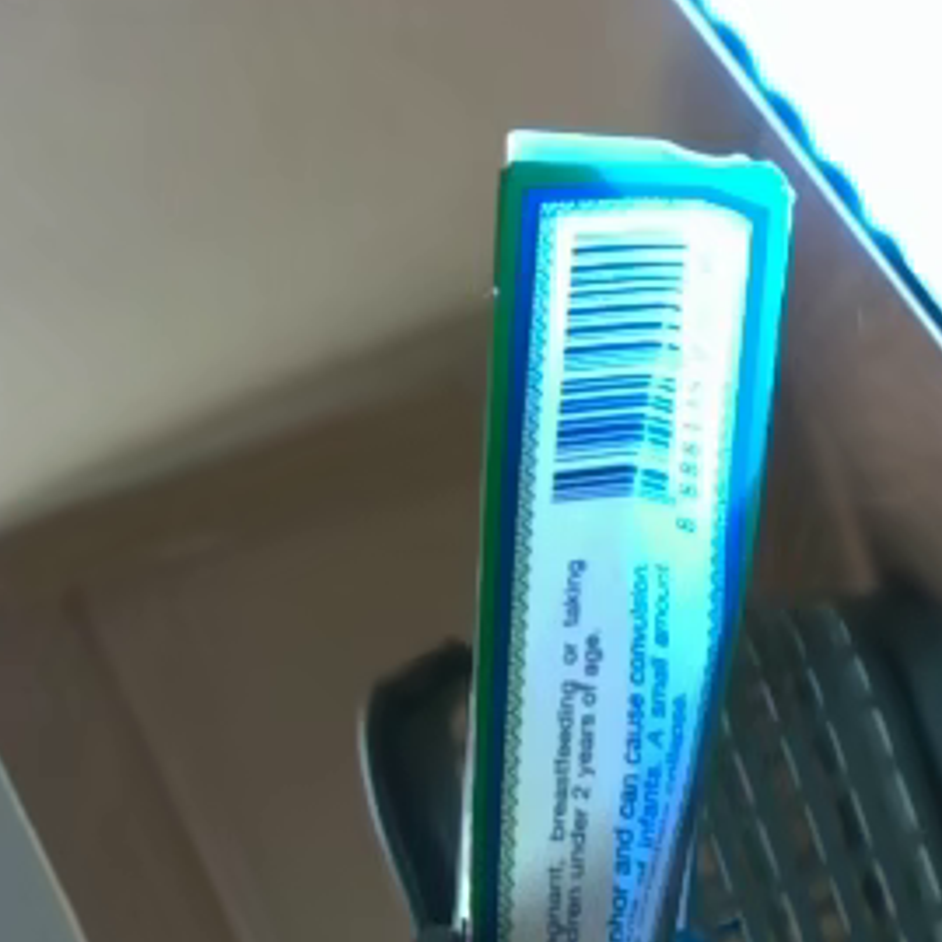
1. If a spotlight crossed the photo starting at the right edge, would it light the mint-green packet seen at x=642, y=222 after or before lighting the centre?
before
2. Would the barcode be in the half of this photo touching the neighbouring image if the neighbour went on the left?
no
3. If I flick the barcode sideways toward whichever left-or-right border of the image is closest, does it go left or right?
right
